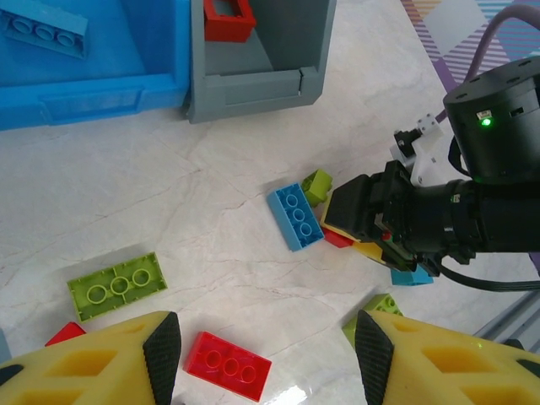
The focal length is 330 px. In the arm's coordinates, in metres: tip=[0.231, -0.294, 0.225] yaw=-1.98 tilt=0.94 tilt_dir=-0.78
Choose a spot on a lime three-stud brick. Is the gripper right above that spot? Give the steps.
Lime three-stud brick: pixel (116, 284)
Where the gripper would land: (152, 338)
Gap right in the image ≈ -0.033 m
Gap up in the image ≈ 0.037 m
Image right, in the arm's axes = (cos(yaw), sin(yaw)) = (cos(-1.98), sin(-1.98)) = (-0.398, -0.917)
Image up, in the arm's axes = (-sin(yaw), cos(yaw)) = (0.917, -0.398)
Move = gap right · image right + gap up · image up = -0.033 · (-0.398, -0.917) + 0.037 · (0.917, -0.398) = (0.047, 0.016) m
Goal = tip + move = (0.231, -0.294) + (0.047, 0.016) = (0.278, -0.278) m
Distance to move = √(0.047² + 0.016²) = 0.050 m
Lined up (within 0.02 m)? 0.050 ≥ 0.02, so no
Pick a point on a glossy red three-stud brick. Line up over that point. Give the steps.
Glossy red three-stud brick: pixel (229, 365)
Where the gripper would land: (152, 338)
Gap right in the image ≈ 0.058 m
Gap up in the image ≈ -0.021 m
Image right, in the arm's axes = (cos(yaw), sin(yaw)) = (cos(-1.98), sin(-1.98)) = (-0.398, -0.917)
Image up, in the arm's axes = (-sin(yaw), cos(yaw)) = (0.917, -0.398)
Move = gap right · image right + gap up · image up = 0.058 · (-0.398, -0.917) + (-0.021) · (0.917, -0.398) = (-0.042, -0.045) m
Goal = tip + move = (0.231, -0.294) + (-0.042, -0.045) = (0.189, -0.339) m
Distance to move = √((-0.042)² + (-0.045)²) = 0.062 m
Lined up already (within 0.02 m)? 0.062 ≥ 0.02, so no
